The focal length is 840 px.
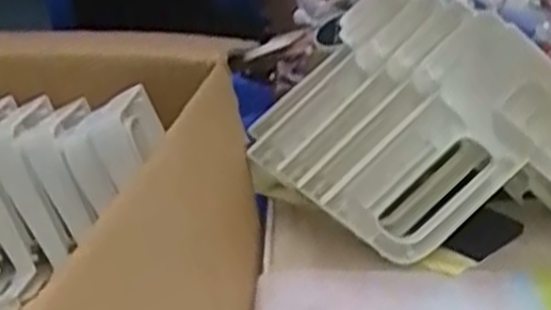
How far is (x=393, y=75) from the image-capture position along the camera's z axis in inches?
24.57

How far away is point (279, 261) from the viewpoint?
618mm

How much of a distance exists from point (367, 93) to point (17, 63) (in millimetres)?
314

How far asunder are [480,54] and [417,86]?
0.163 ft

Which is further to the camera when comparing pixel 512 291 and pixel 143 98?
pixel 143 98

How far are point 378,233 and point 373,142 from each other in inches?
2.67

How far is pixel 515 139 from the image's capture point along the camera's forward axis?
0.593 meters

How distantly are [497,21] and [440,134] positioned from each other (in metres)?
0.086

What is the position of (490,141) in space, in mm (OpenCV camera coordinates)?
(152, -10, 594)

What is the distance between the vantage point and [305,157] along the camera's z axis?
2.094 ft

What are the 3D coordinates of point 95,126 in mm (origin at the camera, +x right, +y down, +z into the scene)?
(-137, -22, 640)

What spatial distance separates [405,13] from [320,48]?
0.121m

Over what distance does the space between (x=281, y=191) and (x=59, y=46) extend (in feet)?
0.768

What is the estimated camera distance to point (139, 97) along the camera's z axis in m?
0.634

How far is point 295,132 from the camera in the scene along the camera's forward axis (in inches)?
25.58

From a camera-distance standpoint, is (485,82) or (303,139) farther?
(303,139)

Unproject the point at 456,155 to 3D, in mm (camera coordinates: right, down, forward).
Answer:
(135, 0, 627)

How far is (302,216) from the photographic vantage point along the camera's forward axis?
0.723m

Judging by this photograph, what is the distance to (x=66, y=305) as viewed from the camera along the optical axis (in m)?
0.354

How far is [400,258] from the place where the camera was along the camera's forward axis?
2.005 feet
